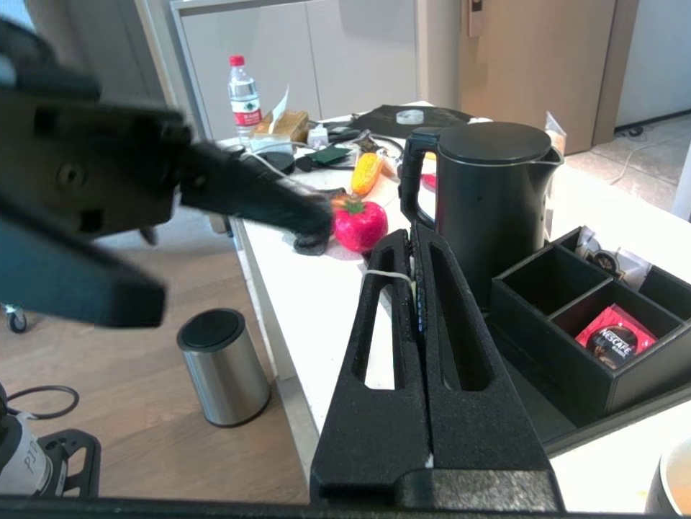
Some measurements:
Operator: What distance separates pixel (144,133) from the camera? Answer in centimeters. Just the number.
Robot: 19
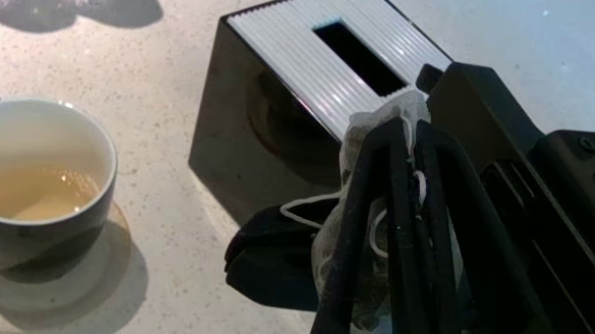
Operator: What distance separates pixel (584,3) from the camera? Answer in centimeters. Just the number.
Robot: 85
